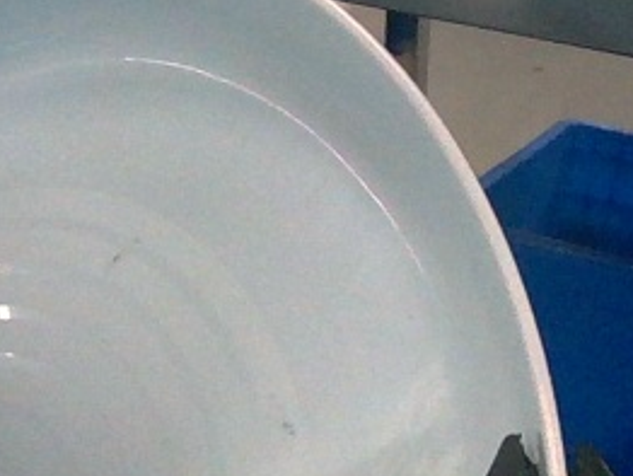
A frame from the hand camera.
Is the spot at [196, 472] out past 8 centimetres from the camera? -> yes
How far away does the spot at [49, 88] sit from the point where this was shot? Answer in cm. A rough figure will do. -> around 15 centimetres
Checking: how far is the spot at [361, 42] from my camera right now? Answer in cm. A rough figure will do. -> around 10 centimetres
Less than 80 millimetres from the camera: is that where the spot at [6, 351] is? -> no
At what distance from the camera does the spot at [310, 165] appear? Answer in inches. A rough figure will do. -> around 5 inches
